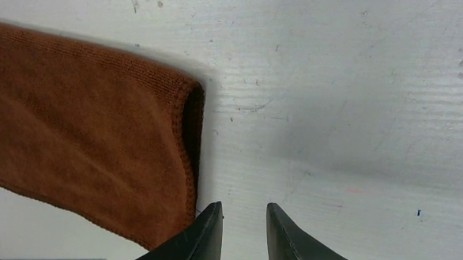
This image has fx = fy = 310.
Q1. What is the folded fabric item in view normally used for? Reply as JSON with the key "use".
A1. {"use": "wiping or drying things"}

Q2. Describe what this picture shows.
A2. A folded brown cloth lies on a pale, speckled surface, with the two dark tips of a gripper showing at the bottom edge.

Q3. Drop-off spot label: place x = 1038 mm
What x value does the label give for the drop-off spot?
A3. 1038 mm

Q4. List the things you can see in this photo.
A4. A brown cloth, a pale tabletop, two dark gripper fingertips

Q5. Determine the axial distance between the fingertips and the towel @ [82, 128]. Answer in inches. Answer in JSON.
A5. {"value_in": 2.9}

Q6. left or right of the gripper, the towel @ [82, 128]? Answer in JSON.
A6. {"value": "left"}

